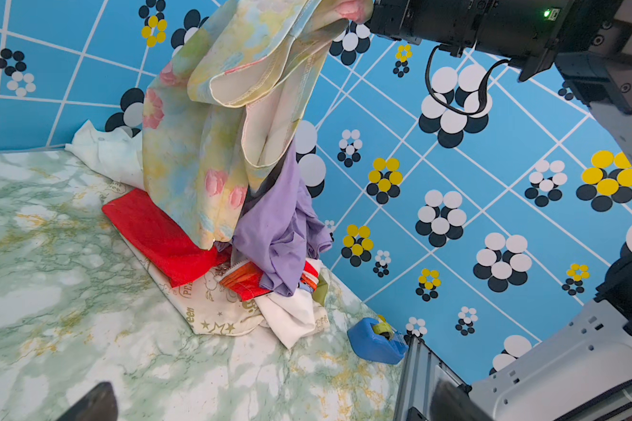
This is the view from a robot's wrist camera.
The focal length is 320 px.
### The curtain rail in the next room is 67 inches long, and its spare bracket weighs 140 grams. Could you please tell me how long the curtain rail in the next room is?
67 inches

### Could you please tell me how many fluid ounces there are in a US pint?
There are 16 US fluid ounces in a US pint.

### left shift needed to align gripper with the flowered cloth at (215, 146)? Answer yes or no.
Yes

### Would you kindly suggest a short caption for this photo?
Robot gripper lifting cloth from a pile

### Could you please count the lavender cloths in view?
One

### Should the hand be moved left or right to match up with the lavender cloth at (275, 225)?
Right

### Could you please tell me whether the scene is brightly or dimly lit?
Brightly lit

